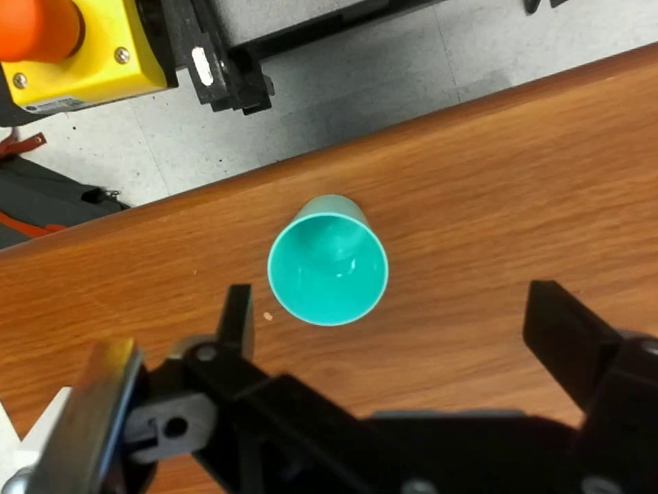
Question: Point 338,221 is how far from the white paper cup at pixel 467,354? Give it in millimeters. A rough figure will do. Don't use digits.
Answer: no white paper cup visible

Question: What is the depth value of point 226,100? Give it in millimeters. A rough figure will do. Don't use digits.
Answer: two hundred seventy-five millimetres

Question: What is the true 3D distance from point 487,402 to point 499,313? Give it in millimeters. A rough figure will do. Don't use digits.
Answer: fifty-eight millimetres

